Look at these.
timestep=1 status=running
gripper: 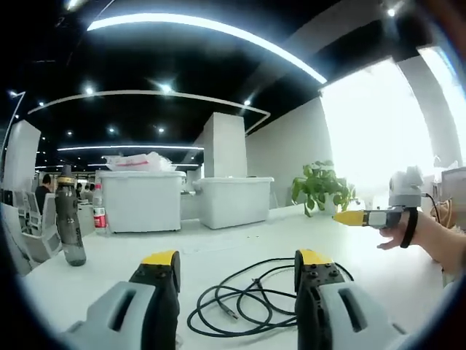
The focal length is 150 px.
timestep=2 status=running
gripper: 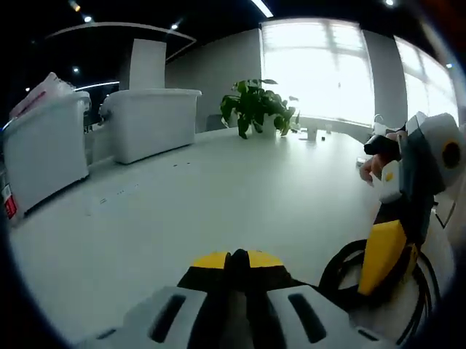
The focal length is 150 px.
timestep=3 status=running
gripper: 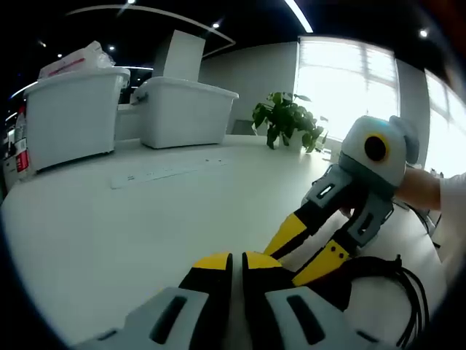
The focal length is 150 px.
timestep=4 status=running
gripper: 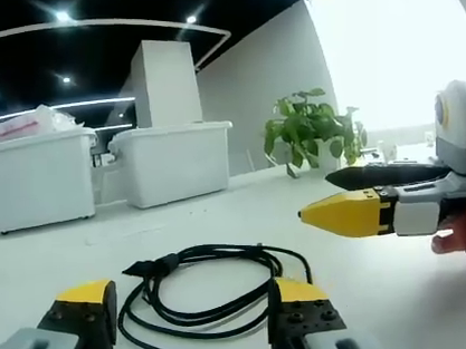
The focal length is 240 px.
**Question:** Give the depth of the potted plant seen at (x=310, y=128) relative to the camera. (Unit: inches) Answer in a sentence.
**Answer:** The distance from the camera to the potted plant seen at (x=310, y=128) comes out to 31.3 inches.

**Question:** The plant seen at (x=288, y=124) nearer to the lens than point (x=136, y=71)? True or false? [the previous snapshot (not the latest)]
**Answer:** True

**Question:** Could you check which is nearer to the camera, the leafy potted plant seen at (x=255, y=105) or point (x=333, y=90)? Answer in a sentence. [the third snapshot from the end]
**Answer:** Between the leafy potted plant seen at (x=255, y=105) and point (x=333, y=90), the one closer to the camera is the leafy potted plant seen at (x=255, y=105).

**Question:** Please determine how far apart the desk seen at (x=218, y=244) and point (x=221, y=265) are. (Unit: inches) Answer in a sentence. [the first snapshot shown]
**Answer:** Between the desk seen at (x=218, y=244) and point (x=221, y=265), the distance is 6.4 inches.

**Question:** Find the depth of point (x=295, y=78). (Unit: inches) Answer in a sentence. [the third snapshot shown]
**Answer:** The scene depth at point (x=295, y=78) is 77.7 inches.

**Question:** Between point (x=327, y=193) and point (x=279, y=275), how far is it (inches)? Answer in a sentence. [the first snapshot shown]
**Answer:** Point (x=327, y=193) lies at a distance from point (x=279, y=275) of about 26.7 inches.

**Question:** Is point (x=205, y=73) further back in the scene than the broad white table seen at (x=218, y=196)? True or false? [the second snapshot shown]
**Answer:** True

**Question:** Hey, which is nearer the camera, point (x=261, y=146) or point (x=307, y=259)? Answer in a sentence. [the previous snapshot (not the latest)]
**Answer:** In the comparison between point (x=261, y=146) and point (x=307, y=259), the closer to the camera is point (x=307, y=259).

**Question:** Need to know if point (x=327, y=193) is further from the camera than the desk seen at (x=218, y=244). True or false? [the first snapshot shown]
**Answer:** True

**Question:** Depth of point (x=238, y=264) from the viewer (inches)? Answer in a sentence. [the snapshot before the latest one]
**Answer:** In camera coordinates, point (x=238, y=264) has a depth of 4.5 inches.

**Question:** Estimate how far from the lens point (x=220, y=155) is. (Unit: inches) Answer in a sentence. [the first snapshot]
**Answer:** Seen from the camera, point (x=220, y=155) lies at a depth of 115.1 inches.

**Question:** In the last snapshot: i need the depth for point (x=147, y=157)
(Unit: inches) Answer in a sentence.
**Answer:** From the lens, point (x=147, y=157) is about 26.0 inches away.

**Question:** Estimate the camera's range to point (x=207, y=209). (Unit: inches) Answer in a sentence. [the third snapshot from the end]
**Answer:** Point (x=207, y=209) sits 7.6 inches from the camera.

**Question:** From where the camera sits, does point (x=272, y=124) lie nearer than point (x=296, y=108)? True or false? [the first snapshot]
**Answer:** False

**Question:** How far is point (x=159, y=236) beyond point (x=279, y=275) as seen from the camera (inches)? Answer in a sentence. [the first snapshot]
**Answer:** The extra depth of point (x=159, y=236) over point (x=279, y=275) is 11.9 inches.

